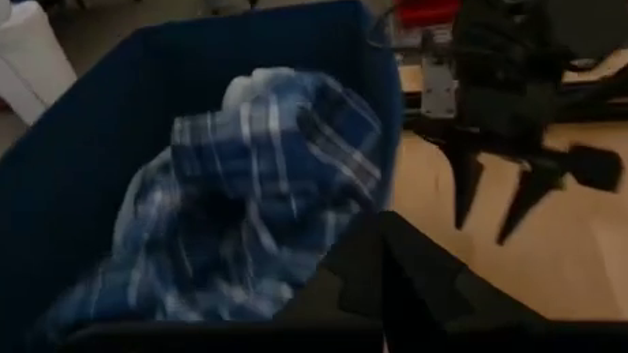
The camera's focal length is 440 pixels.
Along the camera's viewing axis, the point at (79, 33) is 354.6 centimetres out.
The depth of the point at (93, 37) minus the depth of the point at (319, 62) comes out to 297.7 centimetres.
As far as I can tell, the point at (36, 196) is 35.7 centimetres from the camera.
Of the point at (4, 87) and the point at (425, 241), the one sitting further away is the point at (4, 87).
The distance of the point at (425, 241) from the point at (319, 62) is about 39.6 centimetres.
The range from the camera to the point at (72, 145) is 39.4 centimetres.
